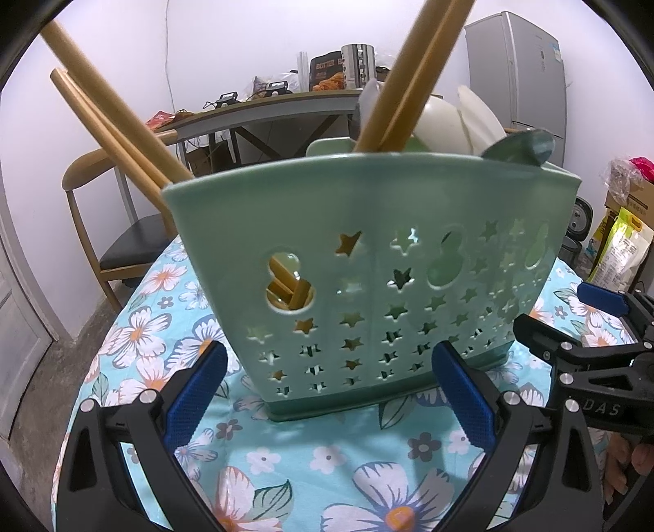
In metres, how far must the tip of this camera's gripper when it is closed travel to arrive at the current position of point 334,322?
0.035

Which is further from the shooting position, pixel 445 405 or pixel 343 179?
pixel 445 405

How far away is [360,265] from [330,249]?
0.51 inches

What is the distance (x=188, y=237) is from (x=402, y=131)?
0.070m

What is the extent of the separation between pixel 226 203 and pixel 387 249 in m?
0.053

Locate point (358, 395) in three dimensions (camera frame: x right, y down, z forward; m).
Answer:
(0.019, 0.071, 0.138)

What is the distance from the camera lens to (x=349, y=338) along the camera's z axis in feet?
0.349

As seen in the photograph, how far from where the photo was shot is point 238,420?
0.134m

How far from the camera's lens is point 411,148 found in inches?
3.40

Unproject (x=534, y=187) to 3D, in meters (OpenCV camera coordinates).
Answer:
(0.085, -0.036, 0.073)

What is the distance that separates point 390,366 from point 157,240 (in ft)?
2.356

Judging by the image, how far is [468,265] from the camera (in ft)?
0.303

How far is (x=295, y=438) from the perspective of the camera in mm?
124

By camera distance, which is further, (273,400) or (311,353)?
(273,400)

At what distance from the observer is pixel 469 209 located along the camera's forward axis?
77 mm

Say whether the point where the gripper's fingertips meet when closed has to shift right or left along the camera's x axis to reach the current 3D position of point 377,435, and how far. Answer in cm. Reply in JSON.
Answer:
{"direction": "right", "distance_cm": 2.9}

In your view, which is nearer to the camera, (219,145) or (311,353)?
(311,353)

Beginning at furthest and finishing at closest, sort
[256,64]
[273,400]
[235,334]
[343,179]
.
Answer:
[256,64]
[273,400]
[235,334]
[343,179]

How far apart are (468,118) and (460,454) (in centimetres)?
17.4

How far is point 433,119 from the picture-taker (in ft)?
0.274

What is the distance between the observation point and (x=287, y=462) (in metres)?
0.111

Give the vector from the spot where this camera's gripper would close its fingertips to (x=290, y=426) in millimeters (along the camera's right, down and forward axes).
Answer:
(-23, 56, 1)

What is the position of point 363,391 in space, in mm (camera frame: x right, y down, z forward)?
(21, 68, 136)

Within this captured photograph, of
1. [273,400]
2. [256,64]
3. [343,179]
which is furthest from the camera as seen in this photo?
[256,64]

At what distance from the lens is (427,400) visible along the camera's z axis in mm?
137

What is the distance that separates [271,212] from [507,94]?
1992mm

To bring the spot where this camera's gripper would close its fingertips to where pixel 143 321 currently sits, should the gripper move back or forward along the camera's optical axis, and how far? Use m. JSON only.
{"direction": "forward", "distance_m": 0.074}
